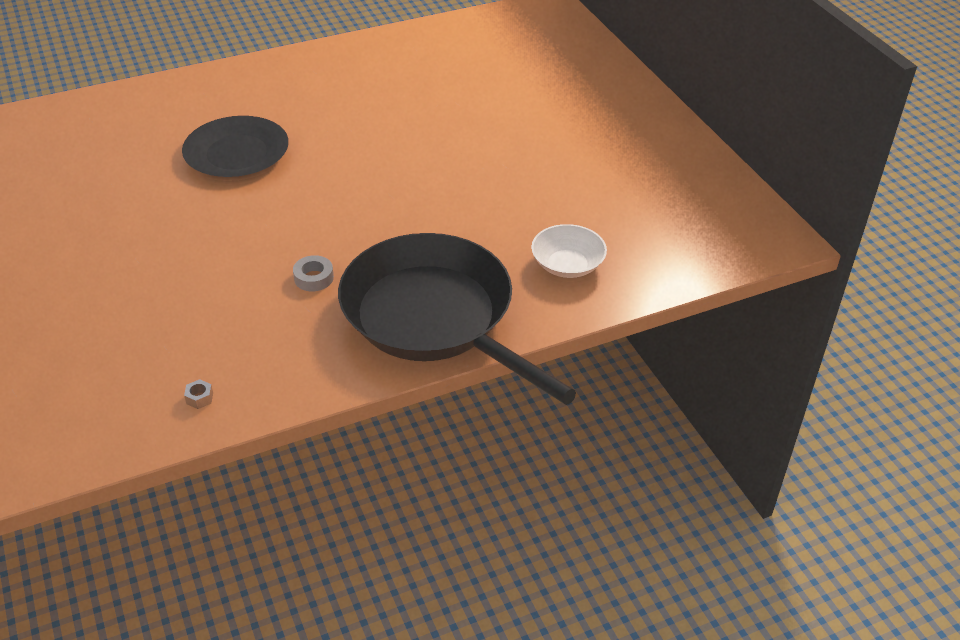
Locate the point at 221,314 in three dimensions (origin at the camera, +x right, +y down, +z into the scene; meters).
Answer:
(-0.362, -0.008, 1.546)

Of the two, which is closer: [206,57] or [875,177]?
[875,177]

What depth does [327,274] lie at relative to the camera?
1579 millimetres

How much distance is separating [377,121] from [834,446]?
44.12 inches

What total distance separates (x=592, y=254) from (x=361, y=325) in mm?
361

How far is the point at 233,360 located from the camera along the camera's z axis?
1.482m

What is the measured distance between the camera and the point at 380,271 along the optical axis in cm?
159.4

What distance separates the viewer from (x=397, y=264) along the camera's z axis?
1.606 meters

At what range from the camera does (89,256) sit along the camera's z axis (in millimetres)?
1632

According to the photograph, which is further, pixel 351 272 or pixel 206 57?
pixel 206 57

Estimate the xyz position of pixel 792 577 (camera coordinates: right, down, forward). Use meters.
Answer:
(0.567, 0.467, 2.003)

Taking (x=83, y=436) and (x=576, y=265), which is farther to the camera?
(x=576, y=265)

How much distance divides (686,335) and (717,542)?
1.324 feet

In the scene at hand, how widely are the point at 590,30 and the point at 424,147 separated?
19.43 inches

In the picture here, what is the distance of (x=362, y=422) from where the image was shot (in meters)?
2.259

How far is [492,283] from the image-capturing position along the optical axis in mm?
1569

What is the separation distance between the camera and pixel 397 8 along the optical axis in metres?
3.492

